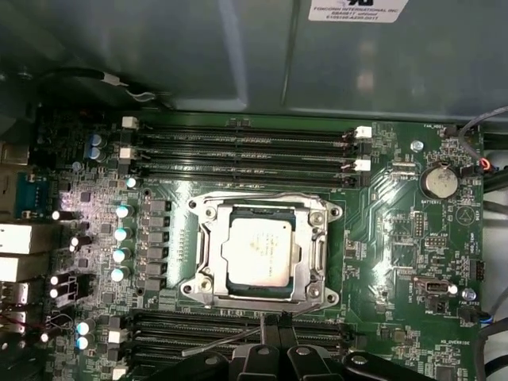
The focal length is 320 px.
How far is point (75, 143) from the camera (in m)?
0.217
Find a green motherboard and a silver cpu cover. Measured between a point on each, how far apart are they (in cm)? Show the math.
Green motherboard: pixel (397, 238), depth ≈ 20.4 cm
Silver cpu cover: pixel (208, 242), depth ≈ 20.4 cm
Difference in the image plane ≈ 12.3 cm
Depth difference = 20.4 - 20.4 = 0.0 cm
Distance = √(difference in the image plane² + depth difference²) = √(12.3² + 0.0²) = 12.3 cm
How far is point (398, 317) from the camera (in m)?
0.201
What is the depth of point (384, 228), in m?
0.205
